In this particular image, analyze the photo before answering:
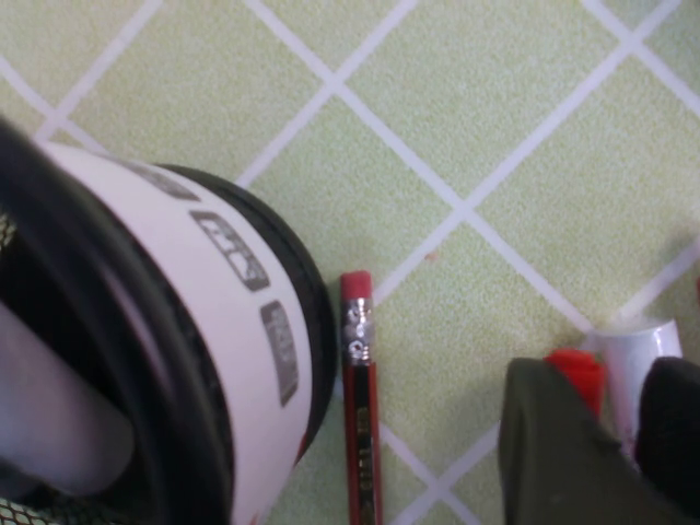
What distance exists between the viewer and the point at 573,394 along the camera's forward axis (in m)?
0.10

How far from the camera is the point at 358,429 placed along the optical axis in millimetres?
141

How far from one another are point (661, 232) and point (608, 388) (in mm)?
34

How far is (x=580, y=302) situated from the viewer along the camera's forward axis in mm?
140

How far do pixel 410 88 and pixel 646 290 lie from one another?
6.5cm

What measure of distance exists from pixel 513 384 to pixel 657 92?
71 mm

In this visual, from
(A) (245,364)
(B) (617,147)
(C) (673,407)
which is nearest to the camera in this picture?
(A) (245,364)

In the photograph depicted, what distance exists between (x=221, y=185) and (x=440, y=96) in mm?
50

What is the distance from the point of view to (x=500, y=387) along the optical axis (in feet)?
0.47

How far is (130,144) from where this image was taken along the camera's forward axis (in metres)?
0.15

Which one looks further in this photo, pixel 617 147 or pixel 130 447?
pixel 617 147

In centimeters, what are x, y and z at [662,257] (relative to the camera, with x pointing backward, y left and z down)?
(-13.8, -6.6, -0.3)

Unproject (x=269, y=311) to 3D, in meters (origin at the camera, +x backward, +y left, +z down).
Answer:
(-0.099, 0.011, 0.006)

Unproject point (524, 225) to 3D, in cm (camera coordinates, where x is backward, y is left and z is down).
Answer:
(-14.1, -3.8, -1.0)

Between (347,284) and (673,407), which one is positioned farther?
(347,284)

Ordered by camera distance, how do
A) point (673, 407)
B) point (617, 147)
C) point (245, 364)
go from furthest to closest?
1. point (617, 147)
2. point (673, 407)
3. point (245, 364)

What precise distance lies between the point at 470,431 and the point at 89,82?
0.378 ft

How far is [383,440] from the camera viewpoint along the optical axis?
14.7 centimetres

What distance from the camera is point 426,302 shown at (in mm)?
144

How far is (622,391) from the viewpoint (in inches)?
5.15

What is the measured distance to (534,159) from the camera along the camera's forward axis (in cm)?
13.9

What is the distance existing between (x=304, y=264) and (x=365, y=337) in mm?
20

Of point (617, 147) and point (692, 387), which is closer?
point (692, 387)
